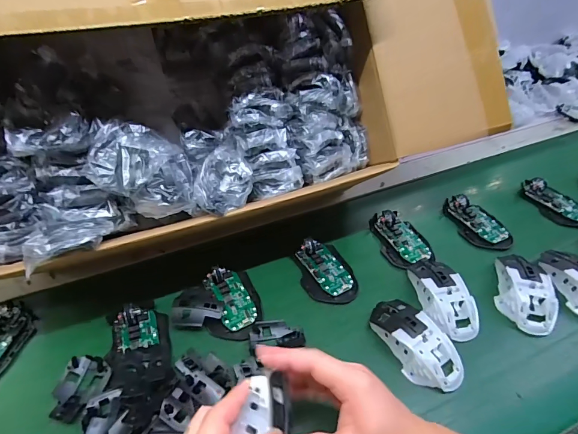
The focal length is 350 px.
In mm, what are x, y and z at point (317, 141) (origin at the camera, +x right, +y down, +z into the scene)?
(37, -99, 465)

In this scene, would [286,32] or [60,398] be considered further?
[286,32]

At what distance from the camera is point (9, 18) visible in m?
0.28

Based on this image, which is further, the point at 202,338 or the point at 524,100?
the point at 524,100

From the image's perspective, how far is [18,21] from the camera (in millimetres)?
285

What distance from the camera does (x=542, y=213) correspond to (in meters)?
0.59

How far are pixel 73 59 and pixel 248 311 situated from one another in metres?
0.36

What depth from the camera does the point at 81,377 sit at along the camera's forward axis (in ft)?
1.28

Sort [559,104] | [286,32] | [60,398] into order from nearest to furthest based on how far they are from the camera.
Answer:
[60,398], [286,32], [559,104]

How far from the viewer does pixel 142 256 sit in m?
0.53

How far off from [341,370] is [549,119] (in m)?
0.87

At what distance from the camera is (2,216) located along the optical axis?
1.190 feet

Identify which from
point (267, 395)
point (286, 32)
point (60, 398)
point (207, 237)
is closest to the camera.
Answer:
point (267, 395)

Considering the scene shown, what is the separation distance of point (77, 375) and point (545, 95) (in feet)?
3.50

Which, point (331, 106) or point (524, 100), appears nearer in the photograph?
point (331, 106)

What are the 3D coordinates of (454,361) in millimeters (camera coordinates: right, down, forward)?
(185, 161, 395)

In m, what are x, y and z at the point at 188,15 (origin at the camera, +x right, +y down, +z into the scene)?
(-0.096, -0.191, 0.334)

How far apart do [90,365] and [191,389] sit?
0.433 feet

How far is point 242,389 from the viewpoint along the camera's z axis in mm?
280

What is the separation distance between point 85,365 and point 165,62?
0.39 meters

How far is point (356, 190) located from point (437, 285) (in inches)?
9.36

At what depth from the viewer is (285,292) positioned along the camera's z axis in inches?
18.75

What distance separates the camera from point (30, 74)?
37.7cm
